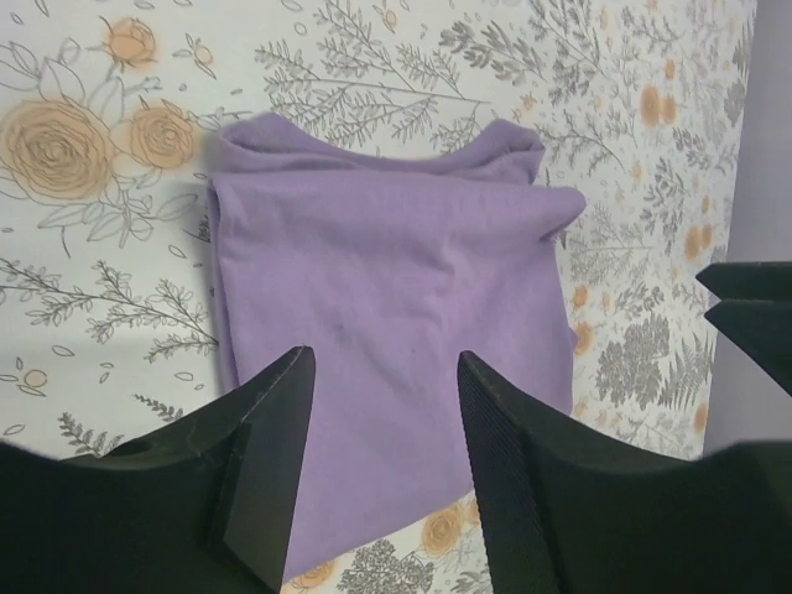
lateral delta fingertips to the cloth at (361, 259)
In inches, please.
Answer: It comes to 0.5 inches left.
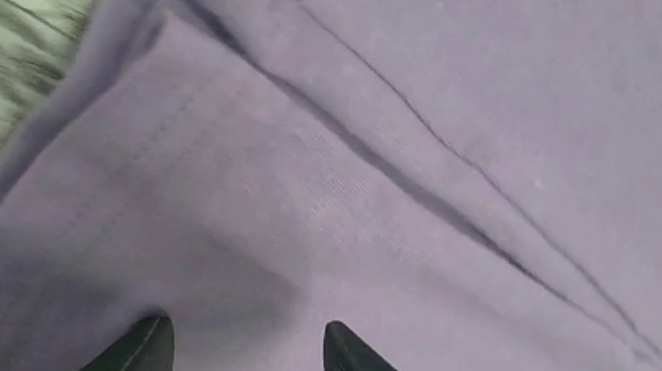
lateral delta fingertips to the cloth at (444, 104)
In inches, please.
Answer: It comes to 1.8 inches right.
